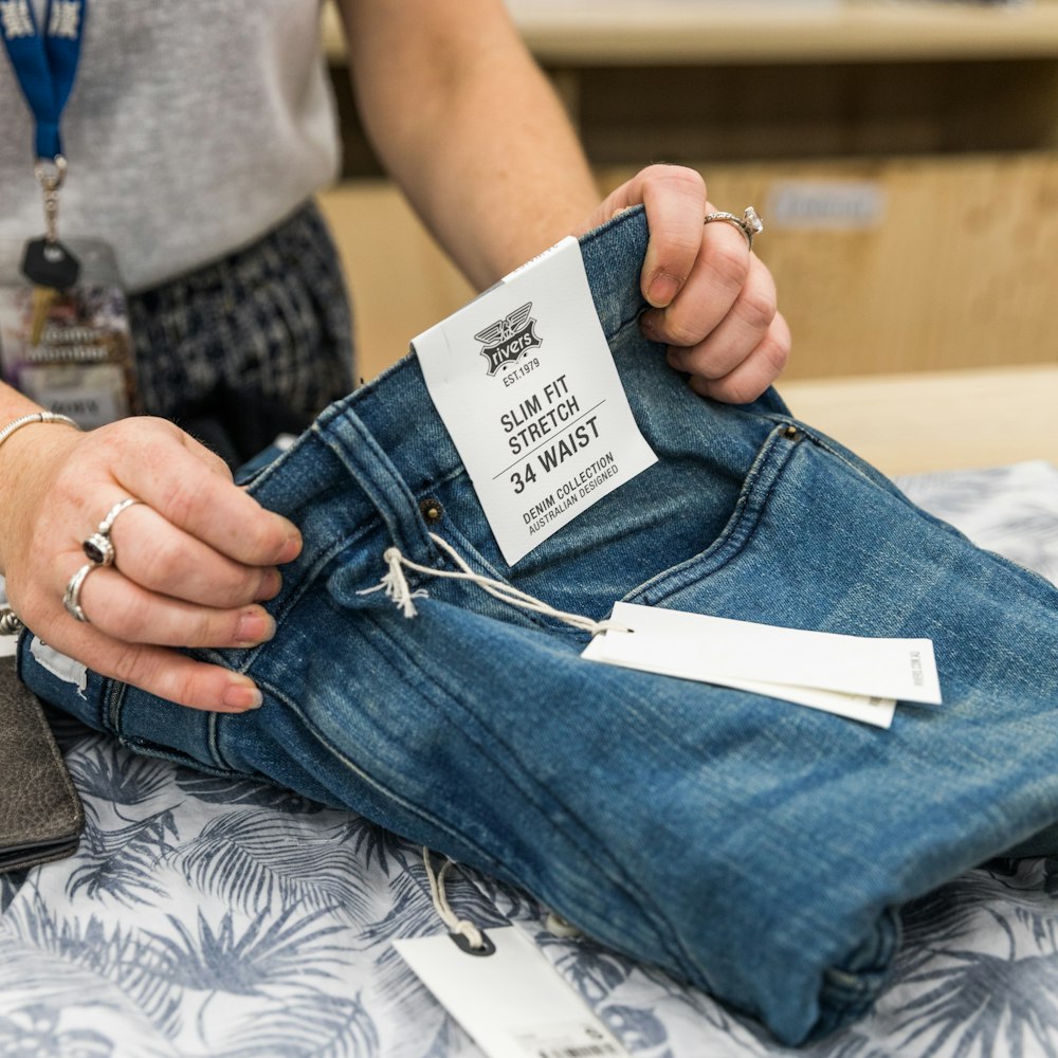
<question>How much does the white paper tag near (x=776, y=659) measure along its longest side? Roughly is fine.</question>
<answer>It measures roughly 104 mm.</answer>
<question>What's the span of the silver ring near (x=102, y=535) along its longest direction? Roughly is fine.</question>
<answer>Best guess, 21 mm.</answer>
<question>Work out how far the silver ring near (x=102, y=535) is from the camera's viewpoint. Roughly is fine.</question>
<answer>The silver ring near (x=102, y=535) sits about 514 mm away.</answer>
